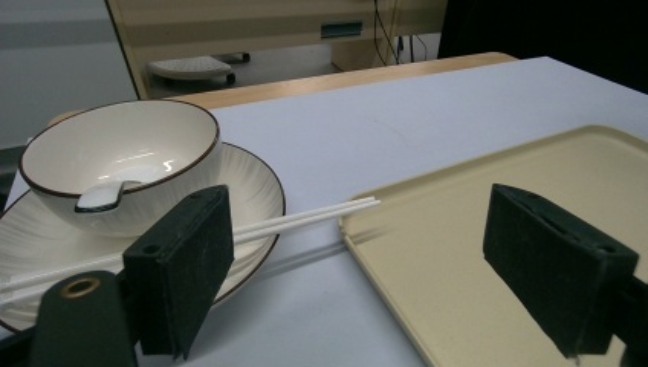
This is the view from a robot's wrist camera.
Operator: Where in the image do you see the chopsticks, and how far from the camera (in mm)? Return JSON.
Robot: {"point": [312, 214], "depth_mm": 225}
